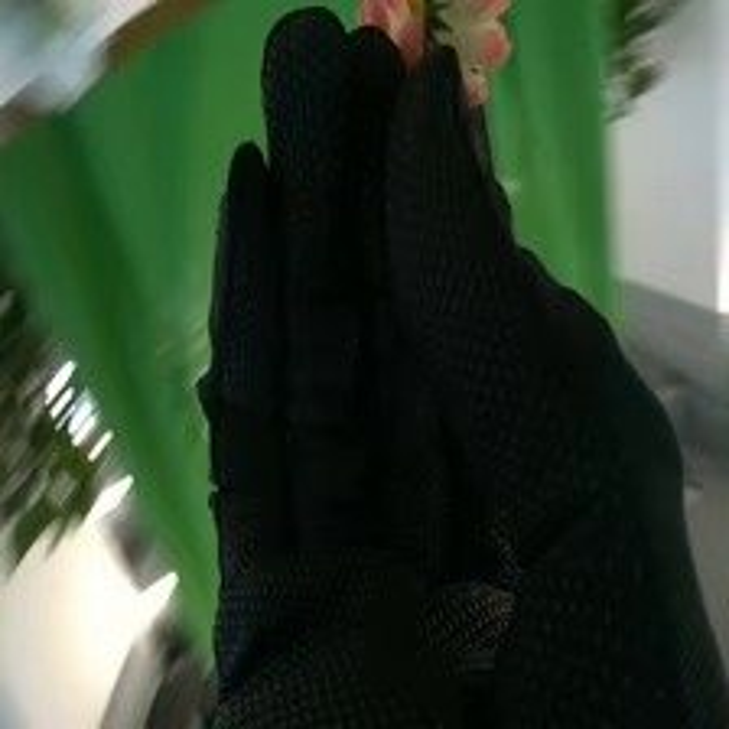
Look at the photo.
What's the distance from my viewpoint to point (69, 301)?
117.4 cm.

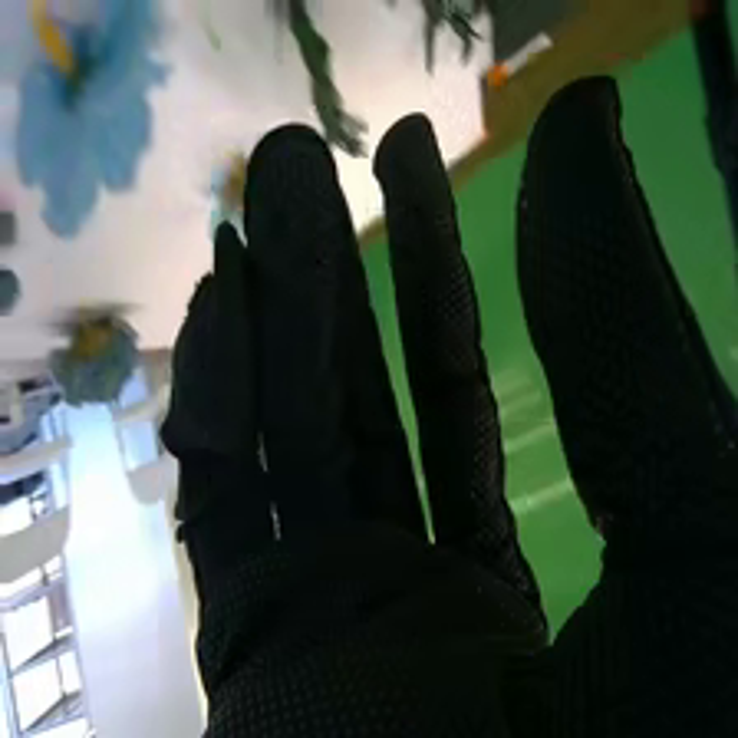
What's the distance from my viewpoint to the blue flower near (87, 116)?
10.2 cm.

